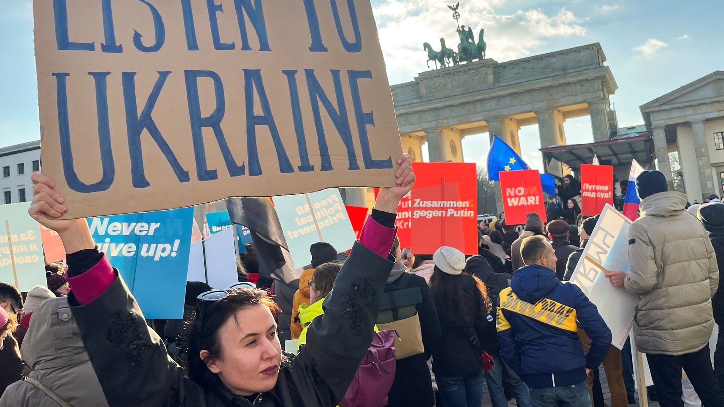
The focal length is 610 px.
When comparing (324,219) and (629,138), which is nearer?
(324,219)

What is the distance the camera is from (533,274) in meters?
3.80

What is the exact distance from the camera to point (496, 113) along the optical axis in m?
45.5

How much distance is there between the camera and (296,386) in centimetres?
170

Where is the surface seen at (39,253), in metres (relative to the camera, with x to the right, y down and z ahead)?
(-2.89, 0.45, 5.51)

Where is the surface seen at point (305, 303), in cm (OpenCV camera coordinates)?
(-39, 68, 420)

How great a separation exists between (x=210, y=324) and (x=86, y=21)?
92cm

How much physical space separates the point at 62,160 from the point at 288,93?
676mm

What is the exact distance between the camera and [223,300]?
1.75 m

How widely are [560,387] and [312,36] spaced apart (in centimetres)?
278

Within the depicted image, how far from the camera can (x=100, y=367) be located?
1.43 metres

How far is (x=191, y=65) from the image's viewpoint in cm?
183

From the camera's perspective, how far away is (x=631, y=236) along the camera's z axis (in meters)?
4.30

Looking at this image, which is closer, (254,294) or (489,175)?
(254,294)

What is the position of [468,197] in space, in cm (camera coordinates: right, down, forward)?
(110, -6, 632)

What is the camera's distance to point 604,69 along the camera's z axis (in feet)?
137

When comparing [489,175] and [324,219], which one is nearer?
[324,219]

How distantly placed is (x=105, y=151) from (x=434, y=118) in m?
46.6

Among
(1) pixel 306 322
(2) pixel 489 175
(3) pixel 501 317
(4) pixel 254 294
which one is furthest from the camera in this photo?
(2) pixel 489 175

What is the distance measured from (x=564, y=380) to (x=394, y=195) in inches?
97.1

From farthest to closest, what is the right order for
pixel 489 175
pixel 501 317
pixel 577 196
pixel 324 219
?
1. pixel 577 196
2. pixel 489 175
3. pixel 324 219
4. pixel 501 317

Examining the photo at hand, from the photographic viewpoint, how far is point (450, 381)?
4.58m

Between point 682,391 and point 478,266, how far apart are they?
1847 millimetres
